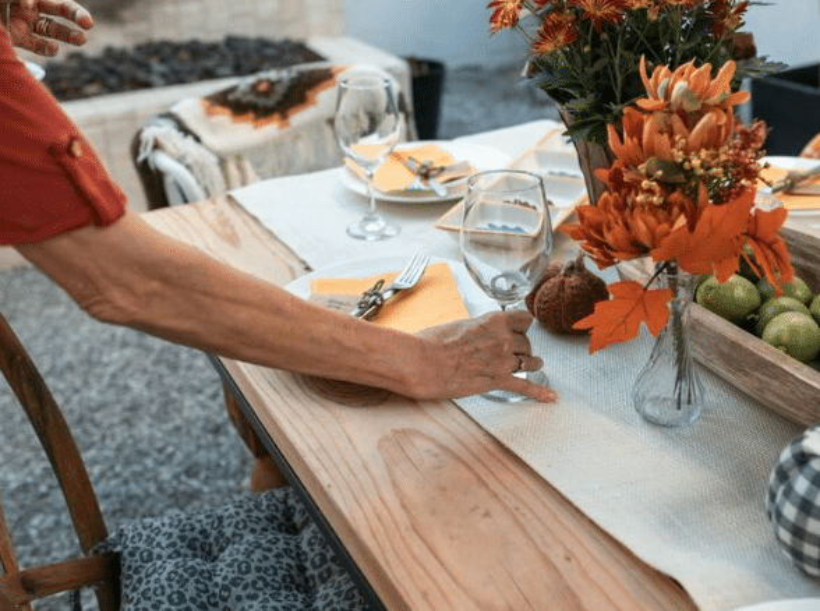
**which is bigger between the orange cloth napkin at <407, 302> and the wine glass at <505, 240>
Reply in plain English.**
The wine glass, at its longest.

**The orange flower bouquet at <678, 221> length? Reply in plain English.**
I'd guess 0.29 metres.

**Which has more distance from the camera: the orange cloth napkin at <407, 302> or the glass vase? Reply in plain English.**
The farther one is the orange cloth napkin.

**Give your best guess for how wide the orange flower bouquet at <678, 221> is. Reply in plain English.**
0.17 metres

